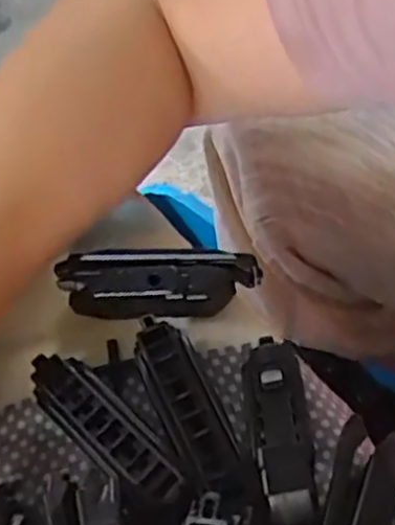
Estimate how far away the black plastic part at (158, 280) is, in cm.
29.3
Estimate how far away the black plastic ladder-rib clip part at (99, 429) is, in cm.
26.1
